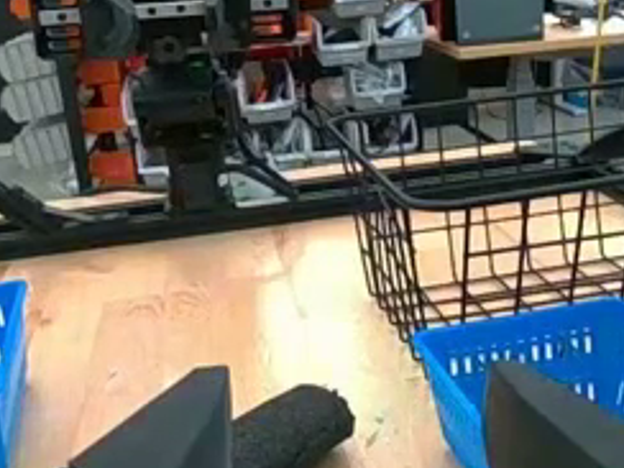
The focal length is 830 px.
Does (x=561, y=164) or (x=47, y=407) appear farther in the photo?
(x=561, y=164)

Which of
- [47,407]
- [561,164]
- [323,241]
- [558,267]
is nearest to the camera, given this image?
[47,407]

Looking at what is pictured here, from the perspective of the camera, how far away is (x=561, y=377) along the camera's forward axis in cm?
41.5

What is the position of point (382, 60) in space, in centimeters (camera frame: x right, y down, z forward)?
(18.5, -46.2, 222.1)

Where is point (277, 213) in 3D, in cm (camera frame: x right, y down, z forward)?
(-3.2, -1.8, 75.5)

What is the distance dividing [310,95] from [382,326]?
1890 mm

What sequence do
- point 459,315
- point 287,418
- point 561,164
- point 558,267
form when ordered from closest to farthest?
point 287,418, point 459,315, point 558,267, point 561,164

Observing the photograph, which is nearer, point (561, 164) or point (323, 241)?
point (323, 241)

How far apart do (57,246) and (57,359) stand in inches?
8.67

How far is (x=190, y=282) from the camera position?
64.3cm

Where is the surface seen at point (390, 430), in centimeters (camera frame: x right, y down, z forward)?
(4.0, 10.3, 42.9)

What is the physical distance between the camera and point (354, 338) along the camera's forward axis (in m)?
0.530

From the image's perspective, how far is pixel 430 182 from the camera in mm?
785

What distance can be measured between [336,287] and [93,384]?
7.75 inches

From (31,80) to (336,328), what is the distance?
2.498m

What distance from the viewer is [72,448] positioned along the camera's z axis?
436 mm

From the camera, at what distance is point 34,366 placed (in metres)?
0.532

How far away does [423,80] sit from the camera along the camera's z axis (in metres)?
2.508

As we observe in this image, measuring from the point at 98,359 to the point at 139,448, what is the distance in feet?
1.561

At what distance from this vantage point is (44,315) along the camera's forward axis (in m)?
0.608

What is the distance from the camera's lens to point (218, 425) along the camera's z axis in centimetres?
8.8

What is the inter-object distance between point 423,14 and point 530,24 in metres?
0.283
